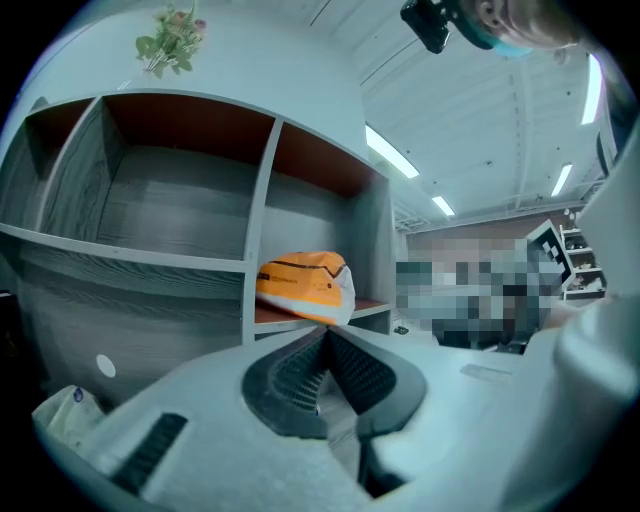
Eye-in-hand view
Operator: Of the point at (301, 270) and the point at (290, 326), which is a longer way from the camera?
A) the point at (301, 270)
B) the point at (290, 326)
Robot: A)
Operator: Of the point at (427, 227) and the point at (186, 295), which is a longer way from the camera?
A) the point at (427, 227)
B) the point at (186, 295)
Robot: A)
Operator: Of the point at (269, 254) and the point at (361, 261), which is a longer way from the camera?
A) the point at (269, 254)
B) the point at (361, 261)
Robot: B)
Operator: Tell me how far into the scene the point at (294, 154) sits, measured from the camera.
A) 134 mm
B) 242 mm
Robot: B)
Operator: Give an estimate of the distance between the point at (294, 154) and the point at (269, 254).
A) 193 mm
B) 92 mm
Robot: A)
